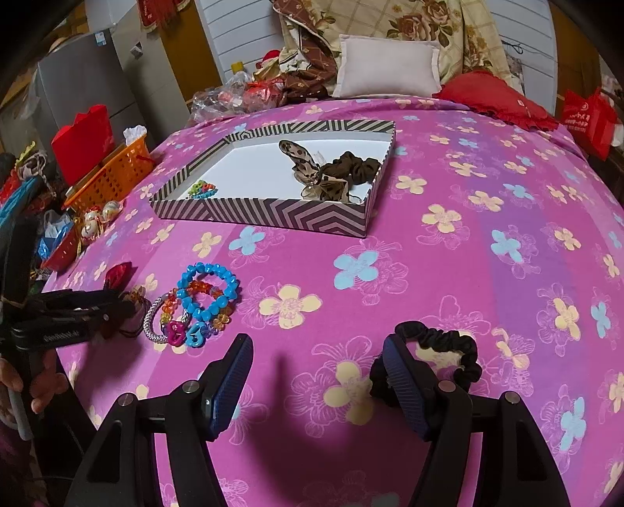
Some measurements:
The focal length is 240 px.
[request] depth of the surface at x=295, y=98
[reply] The surface at x=295, y=98 sits about 766 mm away.
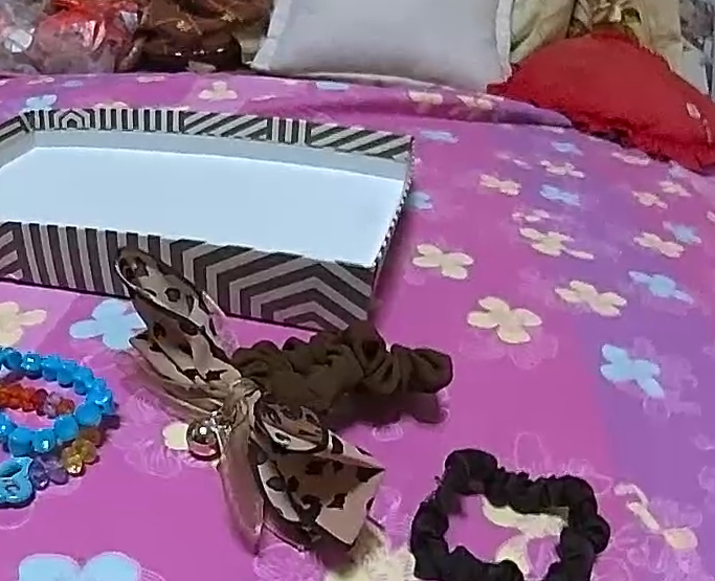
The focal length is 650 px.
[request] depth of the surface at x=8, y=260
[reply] The surface at x=8, y=260 sits about 304 mm away.
